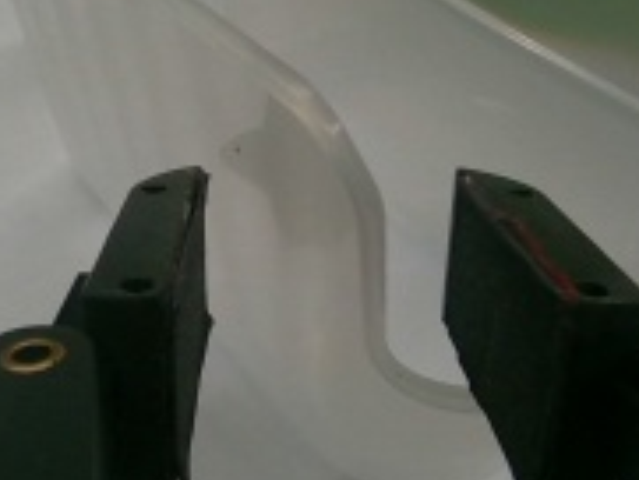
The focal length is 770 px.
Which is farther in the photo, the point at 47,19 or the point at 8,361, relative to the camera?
the point at 47,19

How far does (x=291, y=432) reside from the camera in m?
0.151

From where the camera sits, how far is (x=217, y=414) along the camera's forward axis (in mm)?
152

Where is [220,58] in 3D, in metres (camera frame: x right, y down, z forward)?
(-0.010, -0.018, 0.074)

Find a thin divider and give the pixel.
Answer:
(492, 100)

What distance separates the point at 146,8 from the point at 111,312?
3.7 centimetres

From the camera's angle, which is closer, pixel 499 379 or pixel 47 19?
pixel 499 379

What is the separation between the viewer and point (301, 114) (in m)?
0.070

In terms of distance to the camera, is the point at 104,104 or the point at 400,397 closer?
the point at 400,397

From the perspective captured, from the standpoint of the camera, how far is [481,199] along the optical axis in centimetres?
9.2

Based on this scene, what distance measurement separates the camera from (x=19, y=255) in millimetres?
174

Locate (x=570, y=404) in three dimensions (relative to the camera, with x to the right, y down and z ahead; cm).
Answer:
(2.3, 1.5, 7.5)

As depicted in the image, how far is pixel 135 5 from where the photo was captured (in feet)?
0.279

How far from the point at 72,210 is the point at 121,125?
0.225ft

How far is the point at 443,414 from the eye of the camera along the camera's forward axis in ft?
0.313

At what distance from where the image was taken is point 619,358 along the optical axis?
2.92 inches

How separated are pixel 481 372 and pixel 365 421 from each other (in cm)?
3.2

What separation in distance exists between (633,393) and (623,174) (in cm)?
7.3
